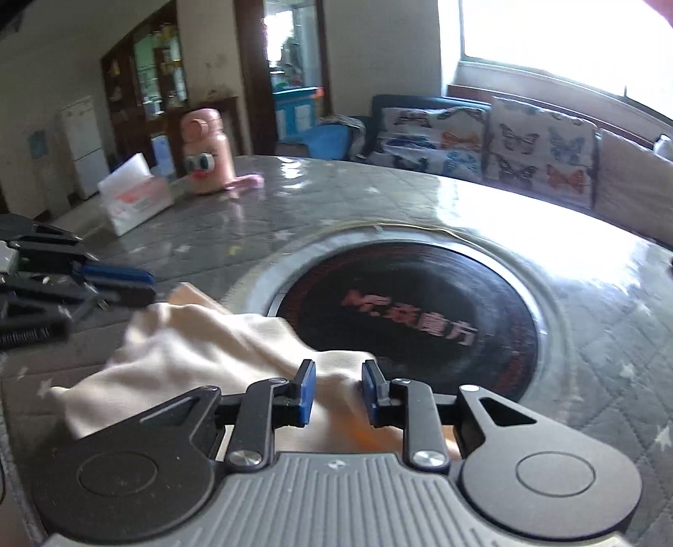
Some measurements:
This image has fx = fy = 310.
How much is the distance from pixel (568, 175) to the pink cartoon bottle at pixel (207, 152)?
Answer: About 160.4 centimeters.
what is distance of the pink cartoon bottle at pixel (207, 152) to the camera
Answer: About 45.9 centimeters.
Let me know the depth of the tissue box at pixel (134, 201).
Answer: About 41.7 centimeters.
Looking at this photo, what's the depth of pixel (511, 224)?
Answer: About 36.2 centimeters.
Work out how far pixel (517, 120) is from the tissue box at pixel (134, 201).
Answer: About 167.5 centimeters.
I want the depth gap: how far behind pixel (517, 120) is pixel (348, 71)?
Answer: About 49.5 centimeters.
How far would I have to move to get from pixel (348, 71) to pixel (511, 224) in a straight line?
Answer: About 195.9 centimeters.
